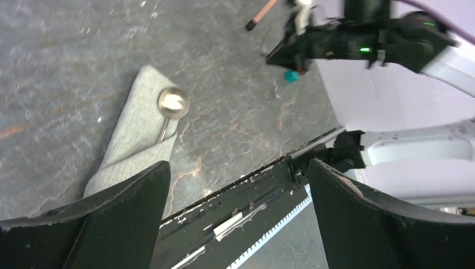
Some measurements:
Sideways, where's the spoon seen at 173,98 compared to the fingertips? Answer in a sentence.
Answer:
Centering the tool tip on the spoon seen at 173,98 calls for a sideways translation of 103 mm left.
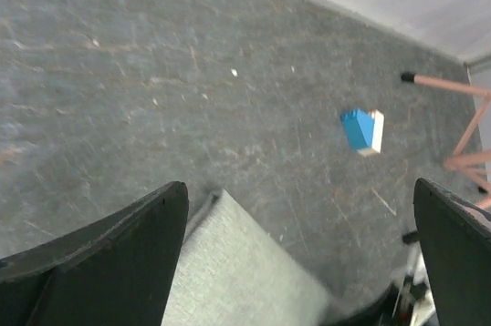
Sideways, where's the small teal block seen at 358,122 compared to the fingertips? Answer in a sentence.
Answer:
Centering the tool tip on the small teal block seen at 358,122 calls for a sideways translation of 84 mm right.
